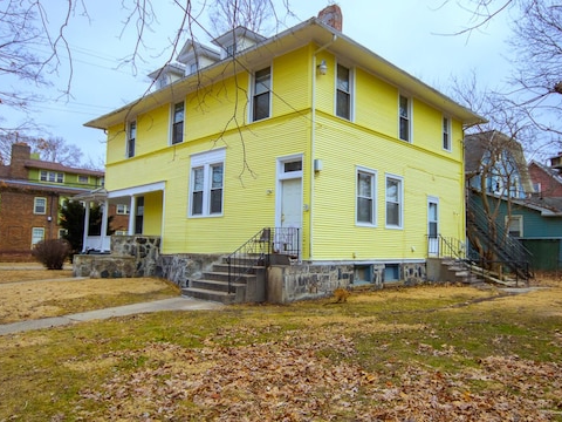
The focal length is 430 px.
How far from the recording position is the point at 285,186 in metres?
11.1

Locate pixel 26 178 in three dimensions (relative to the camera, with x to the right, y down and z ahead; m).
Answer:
(-19.41, -2.47, 33.67)

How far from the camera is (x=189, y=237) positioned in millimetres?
13641

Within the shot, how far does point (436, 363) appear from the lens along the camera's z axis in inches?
187

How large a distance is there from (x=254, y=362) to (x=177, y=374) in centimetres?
86

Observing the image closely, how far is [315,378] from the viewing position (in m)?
4.36

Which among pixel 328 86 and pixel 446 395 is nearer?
pixel 446 395

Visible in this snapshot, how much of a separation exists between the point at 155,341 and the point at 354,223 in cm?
674

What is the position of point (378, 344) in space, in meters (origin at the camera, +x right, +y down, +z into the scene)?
(1.31, 1.77, 5.63)

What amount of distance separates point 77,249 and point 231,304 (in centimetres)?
1412

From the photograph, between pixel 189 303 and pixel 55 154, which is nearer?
pixel 189 303

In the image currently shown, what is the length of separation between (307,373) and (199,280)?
667 centimetres

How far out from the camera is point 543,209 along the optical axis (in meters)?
21.9

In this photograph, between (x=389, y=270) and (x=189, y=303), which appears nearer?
(x=189, y=303)

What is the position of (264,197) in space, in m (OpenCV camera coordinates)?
(-0.44, -0.36, 11.40)

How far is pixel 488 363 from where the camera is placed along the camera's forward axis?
15.5 ft

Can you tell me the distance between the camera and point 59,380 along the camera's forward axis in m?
4.47

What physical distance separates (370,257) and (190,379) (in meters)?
8.26

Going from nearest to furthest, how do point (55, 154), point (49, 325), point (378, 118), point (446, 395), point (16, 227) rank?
point (446, 395) → point (49, 325) → point (378, 118) → point (16, 227) → point (55, 154)

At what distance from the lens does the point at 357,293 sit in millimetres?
11120

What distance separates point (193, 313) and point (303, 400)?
476 cm

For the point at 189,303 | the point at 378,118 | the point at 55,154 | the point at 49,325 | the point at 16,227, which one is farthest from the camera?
the point at 55,154

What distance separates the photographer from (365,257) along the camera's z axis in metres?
11.8
